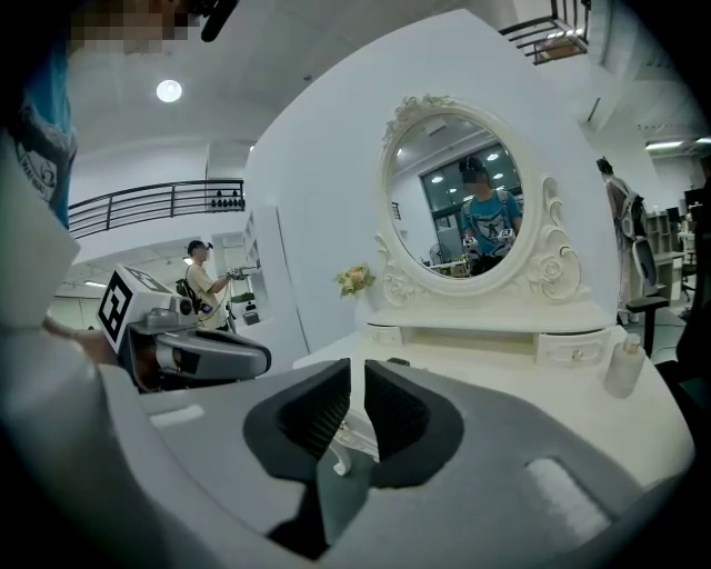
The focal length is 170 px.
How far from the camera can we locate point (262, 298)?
171.4 centimetres

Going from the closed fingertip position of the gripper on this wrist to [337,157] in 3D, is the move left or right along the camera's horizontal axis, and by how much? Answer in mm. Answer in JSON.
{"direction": "left", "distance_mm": 88}

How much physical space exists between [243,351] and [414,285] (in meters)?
0.578

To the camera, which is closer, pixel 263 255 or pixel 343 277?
pixel 343 277

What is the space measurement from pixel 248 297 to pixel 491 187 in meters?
2.994

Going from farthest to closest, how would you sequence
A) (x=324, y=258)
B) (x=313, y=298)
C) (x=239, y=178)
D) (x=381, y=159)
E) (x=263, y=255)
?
1. (x=239, y=178)
2. (x=263, y=255)
3. (x=313, y=298)
4. (x=324, y=258)
5. (x=381, y=159)

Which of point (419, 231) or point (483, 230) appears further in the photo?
point (419, 231)

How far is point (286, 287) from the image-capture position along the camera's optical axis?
1579 millimetres

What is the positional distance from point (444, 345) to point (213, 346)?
563 mm

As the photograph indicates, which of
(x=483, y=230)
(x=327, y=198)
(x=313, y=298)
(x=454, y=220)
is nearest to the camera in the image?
(x=483, y=230)

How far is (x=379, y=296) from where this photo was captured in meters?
0.765

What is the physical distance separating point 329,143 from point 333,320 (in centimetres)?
112.0

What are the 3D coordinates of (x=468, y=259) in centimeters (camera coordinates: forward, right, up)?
(47.8, 36.5, 6.6)

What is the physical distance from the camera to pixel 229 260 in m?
3.136

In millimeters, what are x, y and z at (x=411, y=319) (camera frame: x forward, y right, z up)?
(529, 188, -131)

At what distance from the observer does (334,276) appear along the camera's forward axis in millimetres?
1017

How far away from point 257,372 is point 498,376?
1.458ft

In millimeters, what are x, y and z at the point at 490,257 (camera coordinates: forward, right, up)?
(423, 409, 68)

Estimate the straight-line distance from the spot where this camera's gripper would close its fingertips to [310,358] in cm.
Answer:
58.1

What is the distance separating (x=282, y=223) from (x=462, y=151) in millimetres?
1525

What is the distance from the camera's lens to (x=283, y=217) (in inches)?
57.52

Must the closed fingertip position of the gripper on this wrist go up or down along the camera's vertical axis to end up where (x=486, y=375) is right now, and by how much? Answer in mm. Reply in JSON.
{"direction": "down", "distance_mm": 161}

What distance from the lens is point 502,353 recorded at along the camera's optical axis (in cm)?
33.0

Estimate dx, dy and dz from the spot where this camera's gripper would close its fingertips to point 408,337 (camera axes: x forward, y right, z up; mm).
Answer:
(453, 196, -150)

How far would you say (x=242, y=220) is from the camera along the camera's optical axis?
2.899 meters

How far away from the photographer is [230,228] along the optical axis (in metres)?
2.764

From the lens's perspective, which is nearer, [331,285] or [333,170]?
[333,170]
